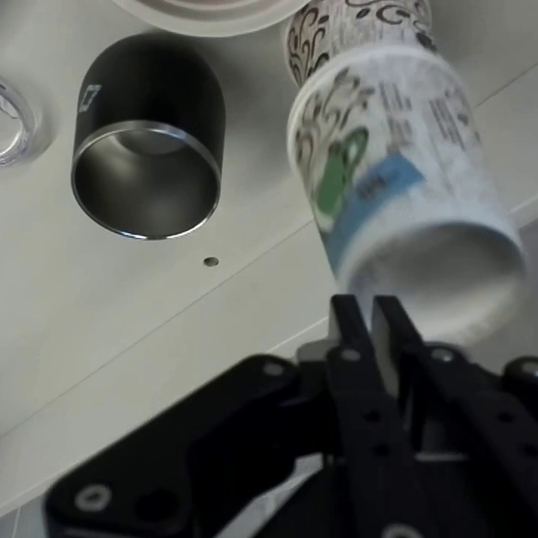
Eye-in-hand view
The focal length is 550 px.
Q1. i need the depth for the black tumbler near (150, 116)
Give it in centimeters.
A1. Around 28.1 centimeters.

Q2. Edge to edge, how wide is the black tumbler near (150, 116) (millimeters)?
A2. Around 80 millimeters.

